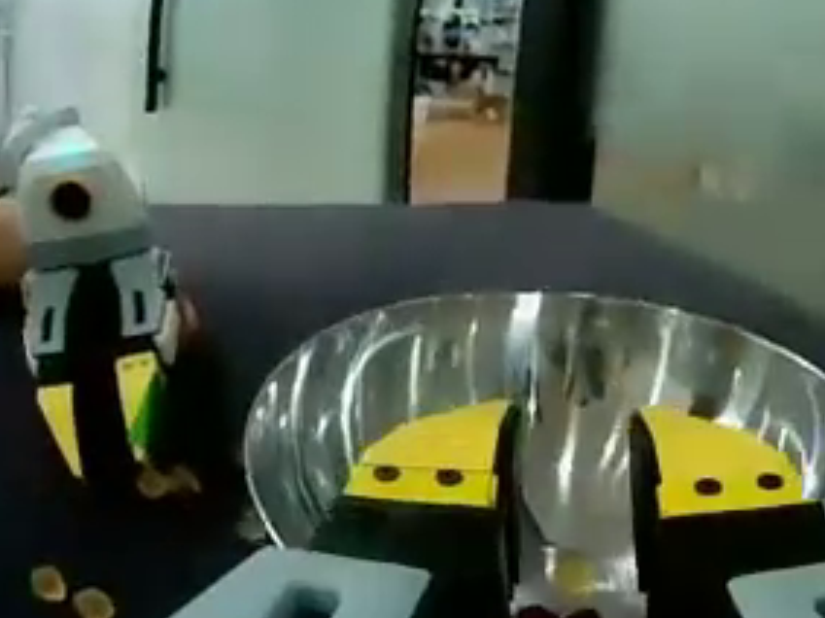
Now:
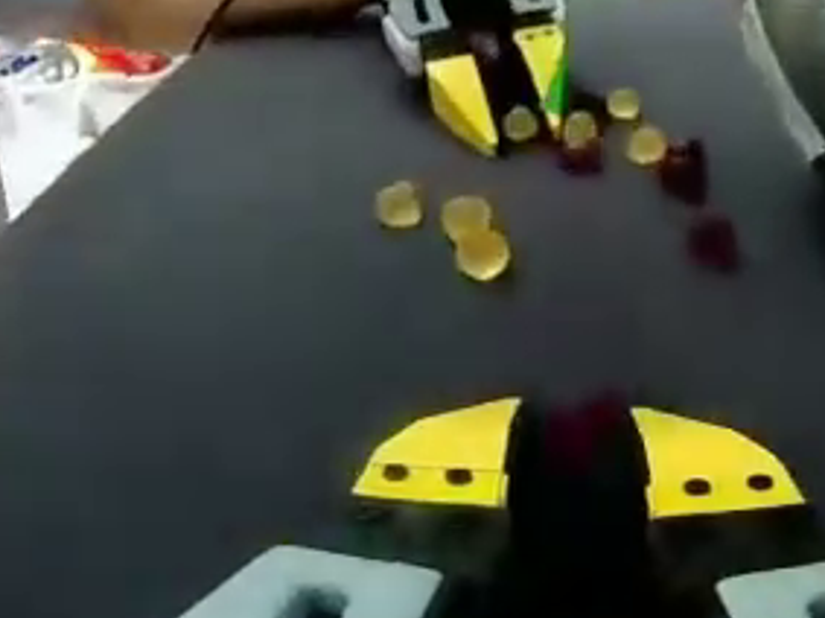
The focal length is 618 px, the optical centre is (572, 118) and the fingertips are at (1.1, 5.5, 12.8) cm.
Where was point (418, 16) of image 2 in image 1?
[43, 334]
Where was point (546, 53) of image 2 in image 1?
[138, 385]
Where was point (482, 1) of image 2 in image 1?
[100, 321]
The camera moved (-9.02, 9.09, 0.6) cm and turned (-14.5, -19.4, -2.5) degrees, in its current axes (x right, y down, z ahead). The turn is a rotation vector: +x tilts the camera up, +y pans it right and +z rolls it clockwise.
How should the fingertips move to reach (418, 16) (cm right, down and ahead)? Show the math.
Same point in image 1: (43, 334)
Lens distortion: too large to triangulate
Depth ≈ 29.0 cm
Right of the camera ≈ -7.5 cm
Down from the camera ≈ -5.0 cm
Offset = (right, down, depth) − fingertips = (-7.5, -5.0, 29.0) − (1.1, 5.5, 12.8) = (-8.6, -10.5, 16.2) cm
Between the fingers? no
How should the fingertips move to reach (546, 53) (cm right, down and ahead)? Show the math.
Same point in image 1: (138, 385)
Lens distortion: too large to triangulate
Depth ≈ 26.9 cm
Right of the camera = (x − centre x) × depth ÷ focal length = (546 − 572) × 26.9 ÷ 618 = -1.1 cm
Down from the camera = (y − centre y) × depth ÷ focal length = (53 − 118) × 26.9 ÷ 618 = -2.8 cm
Offset = (right, down, depth) − fingertips = (-1.1, -2.8, 26.9) − (1.1, 5.5, 12.8) = (-2.2, -8.3, 14.1) cm
Between the fingers? no
